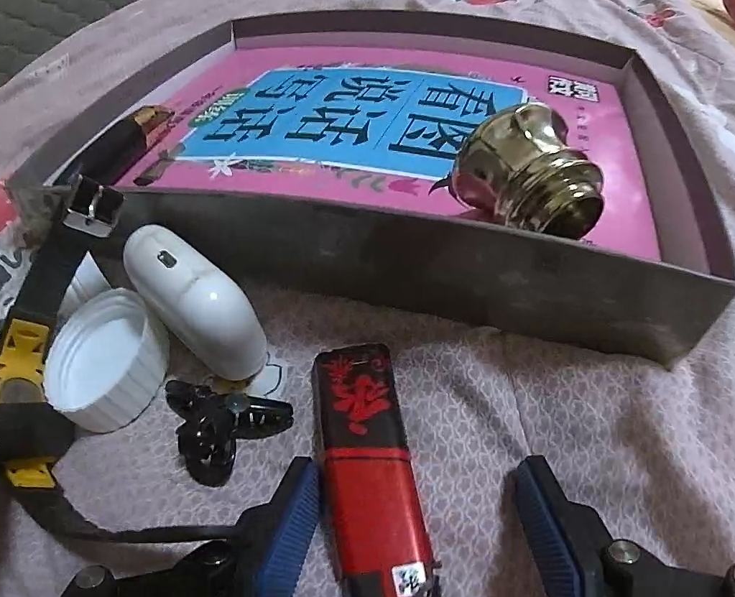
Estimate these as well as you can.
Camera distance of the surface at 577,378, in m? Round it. Roughly 0.11 metres.
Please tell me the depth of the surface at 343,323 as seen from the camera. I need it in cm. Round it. Roughly 14 centimetres.
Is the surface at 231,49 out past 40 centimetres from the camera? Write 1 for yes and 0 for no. 0
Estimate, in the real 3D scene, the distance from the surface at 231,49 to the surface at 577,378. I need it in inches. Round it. Roughly 14 inches.
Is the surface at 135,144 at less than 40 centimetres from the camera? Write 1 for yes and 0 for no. 1
